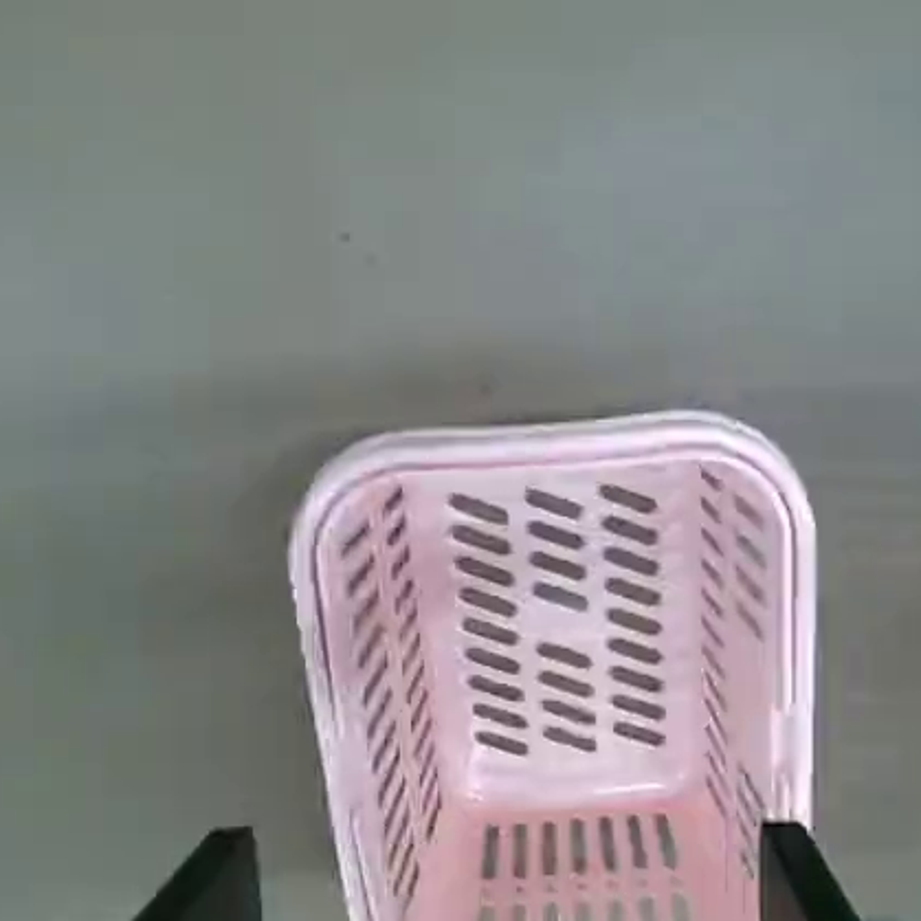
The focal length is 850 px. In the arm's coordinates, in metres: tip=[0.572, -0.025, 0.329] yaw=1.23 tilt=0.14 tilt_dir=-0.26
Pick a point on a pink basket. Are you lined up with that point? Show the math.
Pink basket: pixel (557, 616)
Going straight down, the gripper lands at: (541, 481)
Offset right in the picture ≈ 0.008 m
Offset up in the picture ≈ -0.079 m
Picture right, in the arm's axes = (cos(yaw), sin(yaw)) = (cos(1.23), sin(1.23)) = (0.334, 0.942)
Picture up, in the arm's axes = (-sin(yaw), cos(yaw)) = (-0.942, 0.334)
Move = offset right × picture right + offset up × picture up = 0.008 × (0.334, 0.942) + (-0.079) × (-0.942, 0.334) = (0.077, -0.019) m
New position = tip + move = (0.572, -0.025) + (0.077, -0.019) = (0.649, -0.044) m
Length of the move = √(0.077² + (-0.019)²) = 0.079 m
Lined up (within 0.02 m)? 0.079 ≥ 0.02, so no
